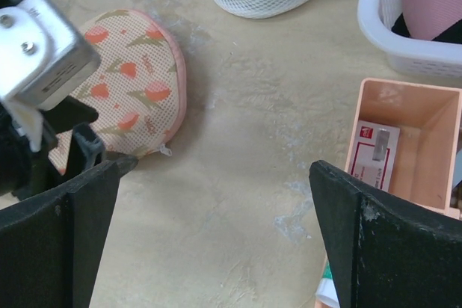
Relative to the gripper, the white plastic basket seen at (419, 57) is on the right.
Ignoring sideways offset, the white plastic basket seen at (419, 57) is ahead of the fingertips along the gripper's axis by 3.7 inches.
